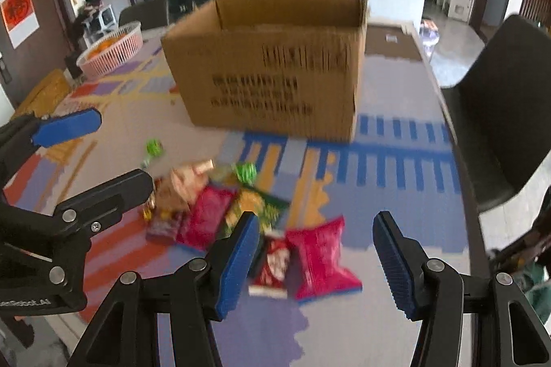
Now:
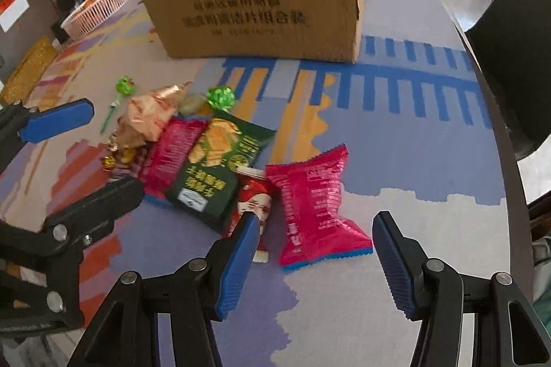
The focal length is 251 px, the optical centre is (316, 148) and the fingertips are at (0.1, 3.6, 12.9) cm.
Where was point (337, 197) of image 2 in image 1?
[338, 253]
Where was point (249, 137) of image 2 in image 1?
[270, 206]
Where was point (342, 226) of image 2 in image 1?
[341, 273]
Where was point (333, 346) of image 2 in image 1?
[335, 356]
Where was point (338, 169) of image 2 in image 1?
[338, 233]
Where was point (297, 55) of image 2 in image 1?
[305, 134]
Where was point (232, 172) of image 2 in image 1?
[259, 233]
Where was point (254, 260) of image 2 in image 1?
[277, 296]
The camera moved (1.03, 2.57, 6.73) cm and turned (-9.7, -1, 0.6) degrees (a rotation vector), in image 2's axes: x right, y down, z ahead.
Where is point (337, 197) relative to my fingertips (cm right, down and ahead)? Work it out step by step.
Same point in image 1: (338, 253)
Lens distortion: small
With the camera's turn undone = (338, 253) rotated by (9.7, 1, -0.6) degrees = (342, 206)
Parallax in y = 206 − 197 = 9 px, too small to triangulate
Estimated depth ≈ 14.4 cm
Right of the camera = (x − centre x) × depth / focal length = (337 − 316) × 14.4 / 251 = 1.2 cm
Down from the camera = (y − centre y) × depth / focal length = (197 − 148) × 14.4 / 251 = 2.8 cm
Offset = (right, down, depth) − fingertips = (1.2, 2.8, 14.4) − (0.1, 3.6, 12.9) = (1.1, -0.8, 1.5) cm
Between the fingers? no
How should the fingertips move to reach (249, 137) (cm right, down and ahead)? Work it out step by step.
Same point in image 1: (270, 206)
Lens distortion: small
With the camera's turn undone = (270, 206) rotated by (9.7, 1, -0.6) degrees = (276, 163)
Parallax in x = 276 − 249 = 27 px
Pixels from centre = 276 − 316 = -40 px
Depth = (focal length × move right − pixels from centre × move ahead) / parallax = (251 × 1.03 − (-40) × 6.73) / 27 = (258.53 − (-269.2)) / 27 = 527.73 / 27 = 19.5 cm
Right of the camera ≈ -5.4 cm
Down from the camera ≈ -0.9 cm
Offset = (right, down, depth) − fingertips = (-5.4, -0.9, 19.5) − (0.1, 3.6, 12.9) = (-5.5, -4.5, 6.6) cm
Between the fingers? no
